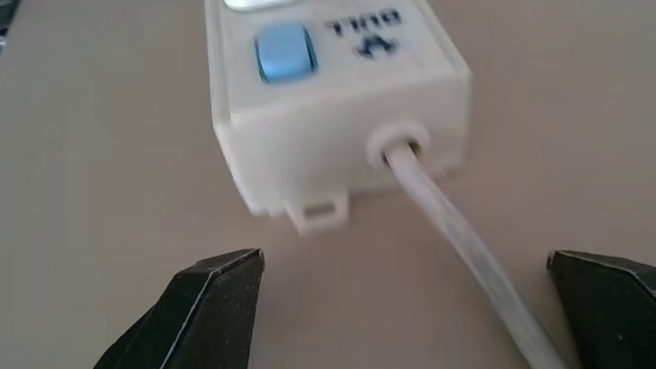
1. Can I get the width of the blue switch located at x=284, y=51?
Somewhere near 1.3 cm.
